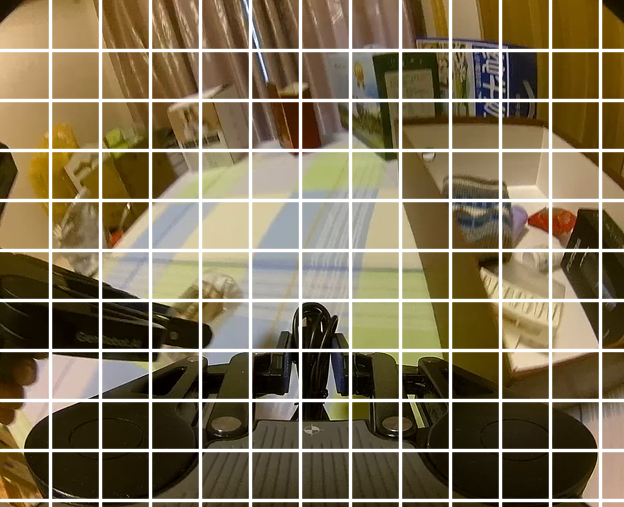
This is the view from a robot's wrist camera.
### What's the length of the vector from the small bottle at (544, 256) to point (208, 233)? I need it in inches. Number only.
18.5

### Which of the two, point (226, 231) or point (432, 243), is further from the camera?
point (226, 231)

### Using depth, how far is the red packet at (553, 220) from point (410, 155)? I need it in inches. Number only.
8.1

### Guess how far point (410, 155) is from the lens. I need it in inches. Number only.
10.8

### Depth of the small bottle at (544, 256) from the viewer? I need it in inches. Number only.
9.3

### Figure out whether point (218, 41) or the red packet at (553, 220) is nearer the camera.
red packet at (553, 220)

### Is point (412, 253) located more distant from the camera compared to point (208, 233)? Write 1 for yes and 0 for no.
0

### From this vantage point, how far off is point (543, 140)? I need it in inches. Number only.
11.9

